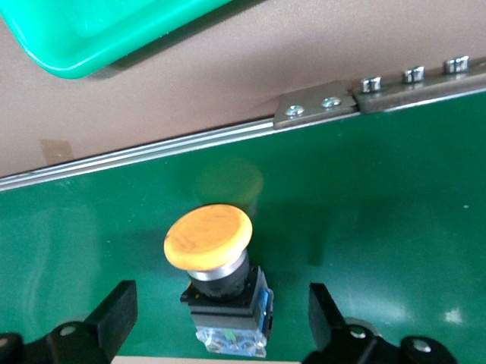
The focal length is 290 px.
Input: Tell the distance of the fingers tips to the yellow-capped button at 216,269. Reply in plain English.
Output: The distance separating the yellow-capped button at 216,269 from the fingertips is 4.3 cm.
